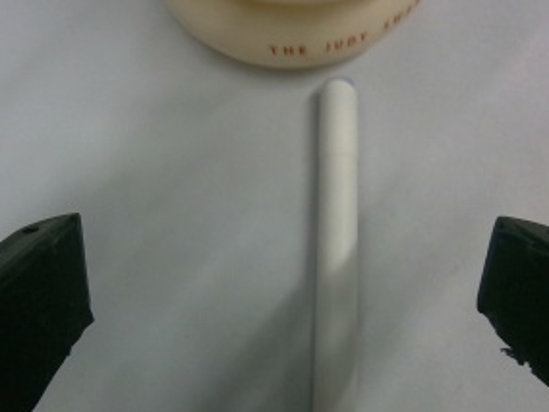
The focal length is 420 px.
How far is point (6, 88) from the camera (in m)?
0.158
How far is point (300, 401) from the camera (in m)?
0.133
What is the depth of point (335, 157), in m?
0.141
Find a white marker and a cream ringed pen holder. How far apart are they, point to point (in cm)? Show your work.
White marker: at (335, 296), depth ≈ 13.4 cm
Cream ringed pen holder: at (279, 26), depth ≈ 12.3 cm
Difference across the image ≈ 8.4 cm
Depth difference = 13.4 − 12.3 = 1.1 cm
Straight-line distance = √(difference across the image² + depth difference²) = √(8.4² + 1.1²) = 8.5 cm
